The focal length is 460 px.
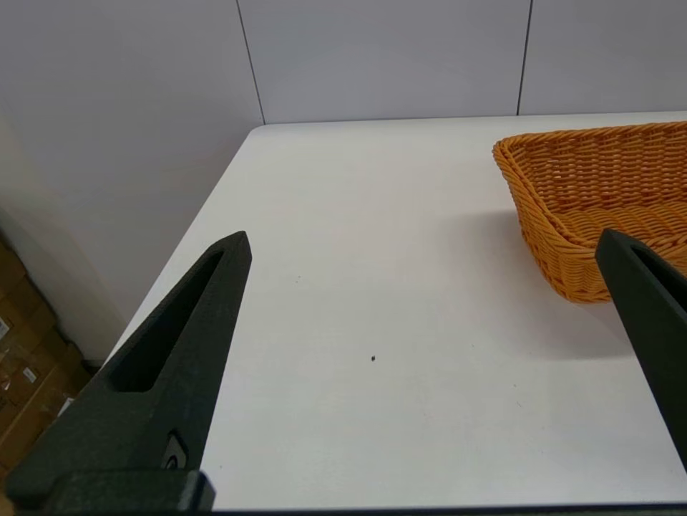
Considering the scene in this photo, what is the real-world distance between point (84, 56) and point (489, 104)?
1.946ft

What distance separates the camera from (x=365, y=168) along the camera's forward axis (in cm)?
59.8

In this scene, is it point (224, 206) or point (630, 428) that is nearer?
point (630, 428)

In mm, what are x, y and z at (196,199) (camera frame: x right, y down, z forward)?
(-256, -103, 854)

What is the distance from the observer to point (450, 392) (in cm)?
33.1

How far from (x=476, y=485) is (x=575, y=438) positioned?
3.01 inches

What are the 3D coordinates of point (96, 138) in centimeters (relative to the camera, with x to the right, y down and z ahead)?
(-39.6, -19.3, 79.9)

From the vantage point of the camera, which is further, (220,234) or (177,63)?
(177,63)

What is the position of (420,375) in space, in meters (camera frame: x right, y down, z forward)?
(0.059, 0.089, 0.346)

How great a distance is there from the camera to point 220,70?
69.6 centimetres

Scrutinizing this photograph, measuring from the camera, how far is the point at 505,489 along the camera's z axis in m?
0.27

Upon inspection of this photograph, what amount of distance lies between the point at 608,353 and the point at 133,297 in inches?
37.89

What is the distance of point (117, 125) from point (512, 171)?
0.65 m

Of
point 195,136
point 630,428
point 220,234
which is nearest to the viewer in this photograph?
point 630,428

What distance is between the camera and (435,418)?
0.32 m

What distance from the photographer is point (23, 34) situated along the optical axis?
0.70 m

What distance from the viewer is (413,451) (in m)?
0.30

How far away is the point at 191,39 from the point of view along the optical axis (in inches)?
26.50

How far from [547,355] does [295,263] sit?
248mm

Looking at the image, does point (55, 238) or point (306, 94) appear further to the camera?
point (55, 238)

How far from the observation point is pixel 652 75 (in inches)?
24.41

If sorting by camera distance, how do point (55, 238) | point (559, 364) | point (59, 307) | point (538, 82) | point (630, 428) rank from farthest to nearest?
point (59, 307) > point (55, 238) > point (538, 82) > point (559, 364) > point (630, 428)

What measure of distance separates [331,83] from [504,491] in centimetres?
58.7
